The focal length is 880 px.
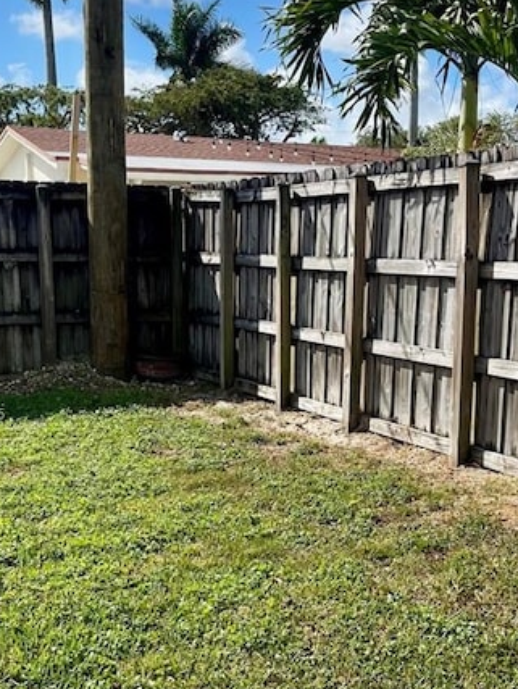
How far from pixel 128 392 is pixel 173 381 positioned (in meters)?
0.79

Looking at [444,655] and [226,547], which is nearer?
[444,655]

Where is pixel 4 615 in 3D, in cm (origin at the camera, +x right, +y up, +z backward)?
(-93, -99, -318)

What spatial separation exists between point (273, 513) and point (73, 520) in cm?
99

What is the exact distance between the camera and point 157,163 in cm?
1728

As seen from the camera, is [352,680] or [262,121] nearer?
[352,680]

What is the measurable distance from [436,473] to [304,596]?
2.15 meters

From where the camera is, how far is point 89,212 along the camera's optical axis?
8.57 metres

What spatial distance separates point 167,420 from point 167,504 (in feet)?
7.46

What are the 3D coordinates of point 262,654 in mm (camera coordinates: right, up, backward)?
(10, -1031, -2844)

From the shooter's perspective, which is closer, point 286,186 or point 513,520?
point 513,520

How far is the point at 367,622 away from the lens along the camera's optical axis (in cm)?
309

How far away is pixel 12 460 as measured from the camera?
559 cm

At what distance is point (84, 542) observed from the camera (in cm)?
395

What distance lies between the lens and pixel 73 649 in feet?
9.50

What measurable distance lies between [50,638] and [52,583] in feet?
1.66

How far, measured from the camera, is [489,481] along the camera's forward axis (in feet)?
16.5

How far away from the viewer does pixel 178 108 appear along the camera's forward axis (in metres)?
29.9

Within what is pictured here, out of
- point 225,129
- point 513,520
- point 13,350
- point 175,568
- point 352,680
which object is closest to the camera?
point 352,680

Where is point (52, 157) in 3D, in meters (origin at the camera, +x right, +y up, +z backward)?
(-3.85, 3.48, -17.06)

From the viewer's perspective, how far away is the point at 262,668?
273cm

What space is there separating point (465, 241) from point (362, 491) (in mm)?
1636

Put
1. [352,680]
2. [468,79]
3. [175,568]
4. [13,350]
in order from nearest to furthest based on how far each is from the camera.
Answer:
[352,680] < [175,568] < [468,79] < [13,350]
